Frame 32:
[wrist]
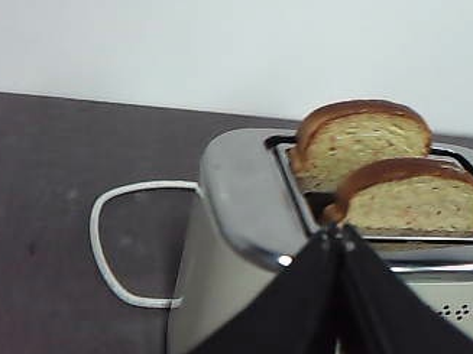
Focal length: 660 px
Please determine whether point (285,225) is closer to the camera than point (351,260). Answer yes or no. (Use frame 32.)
No
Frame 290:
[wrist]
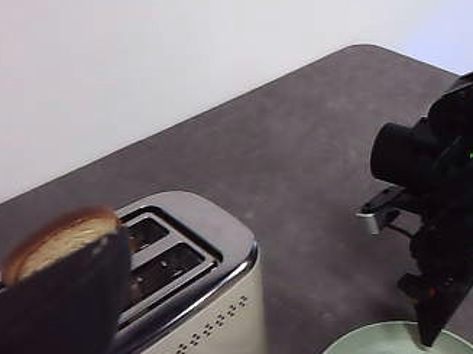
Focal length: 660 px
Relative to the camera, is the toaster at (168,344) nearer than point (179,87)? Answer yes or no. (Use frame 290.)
Yes
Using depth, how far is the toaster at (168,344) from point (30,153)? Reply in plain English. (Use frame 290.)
The toaster at (168,344) and point (30,153) are 93.5 cm apart.
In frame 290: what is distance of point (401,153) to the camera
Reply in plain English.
The depth of point (401,153) is 56.9 cm.
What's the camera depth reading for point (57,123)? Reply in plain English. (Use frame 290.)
Looking through the camera, point (57,123) is about 99.2 cm away.
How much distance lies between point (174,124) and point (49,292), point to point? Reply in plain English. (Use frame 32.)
The vector from point (174,124) to point (49,292) has a length of 31.0 cm.
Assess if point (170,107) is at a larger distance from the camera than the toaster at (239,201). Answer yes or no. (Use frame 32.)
Yes
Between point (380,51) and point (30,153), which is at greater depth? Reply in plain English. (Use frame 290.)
Comparing point (30,153) and point (380,51), the more distant object is point (380,51).
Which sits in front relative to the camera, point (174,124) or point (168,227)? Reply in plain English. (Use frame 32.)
From the camera's viewpoint, the closer of point (174,124) and point (168,227) is point (168,227).
